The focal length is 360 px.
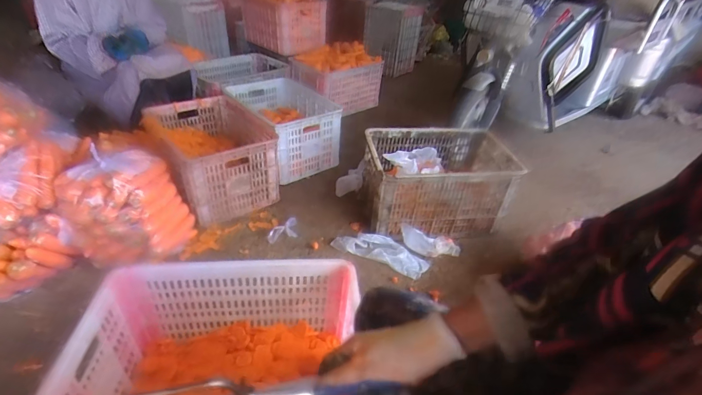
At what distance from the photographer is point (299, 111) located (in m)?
2.047

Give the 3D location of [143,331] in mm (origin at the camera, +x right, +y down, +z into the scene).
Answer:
(-529, 342, 917)

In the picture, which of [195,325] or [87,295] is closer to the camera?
[195,325]

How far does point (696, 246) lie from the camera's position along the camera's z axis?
0.653 ft

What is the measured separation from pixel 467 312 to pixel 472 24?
145.8 centimetres

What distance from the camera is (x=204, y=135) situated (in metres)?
1.725

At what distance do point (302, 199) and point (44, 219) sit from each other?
0.912m

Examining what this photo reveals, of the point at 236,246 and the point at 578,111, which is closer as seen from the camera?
the point at 236,246

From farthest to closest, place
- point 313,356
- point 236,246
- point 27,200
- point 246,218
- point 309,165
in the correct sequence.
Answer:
point 309,165
point 246,218
point 236,246
point 27,200
point 313,356

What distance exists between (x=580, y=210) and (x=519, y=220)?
0.529 m

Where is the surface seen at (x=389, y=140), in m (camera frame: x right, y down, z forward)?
(0.168, -0.249, 1.576)

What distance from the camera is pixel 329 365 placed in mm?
382

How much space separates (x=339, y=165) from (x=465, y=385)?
4.930ft

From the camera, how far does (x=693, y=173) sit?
0.249 meters

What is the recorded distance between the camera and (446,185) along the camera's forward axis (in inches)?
50.80

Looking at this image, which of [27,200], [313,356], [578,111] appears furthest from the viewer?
[578,111]

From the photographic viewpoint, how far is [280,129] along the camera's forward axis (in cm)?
156.3

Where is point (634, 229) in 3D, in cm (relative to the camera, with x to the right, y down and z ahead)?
(22.7, 2.6, 28.8)

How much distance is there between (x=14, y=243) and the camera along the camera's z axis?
1.017 metres

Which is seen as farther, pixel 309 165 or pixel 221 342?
pixel 309 165

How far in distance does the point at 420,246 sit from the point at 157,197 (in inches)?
36.63

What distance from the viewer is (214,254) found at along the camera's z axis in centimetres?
133.4

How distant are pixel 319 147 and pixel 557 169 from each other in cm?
117.4
